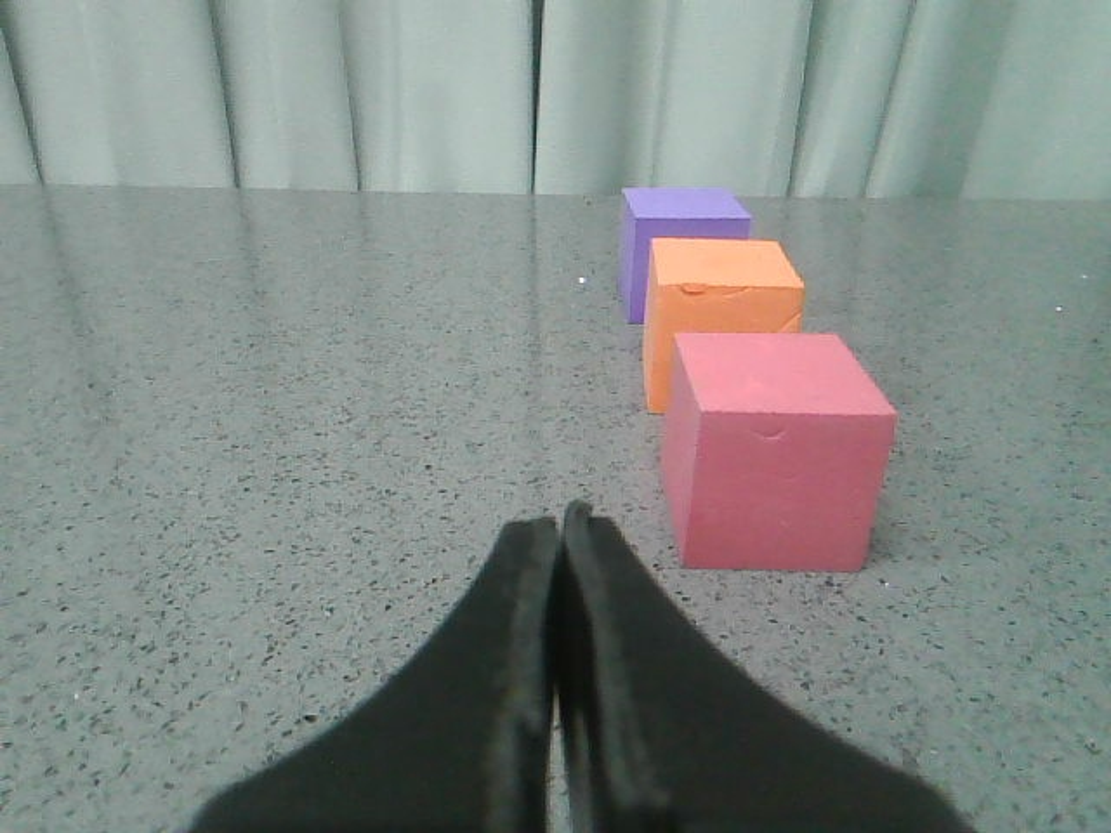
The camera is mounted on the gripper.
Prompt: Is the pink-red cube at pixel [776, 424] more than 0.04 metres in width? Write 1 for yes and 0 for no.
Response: 1

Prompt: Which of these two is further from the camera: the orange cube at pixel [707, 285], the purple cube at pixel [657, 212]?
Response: The purple cube.

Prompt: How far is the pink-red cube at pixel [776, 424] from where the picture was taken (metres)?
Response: About 0.258 metres.

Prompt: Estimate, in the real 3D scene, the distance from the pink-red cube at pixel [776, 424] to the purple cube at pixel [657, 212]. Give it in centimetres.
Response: About 21.4 centimetres.

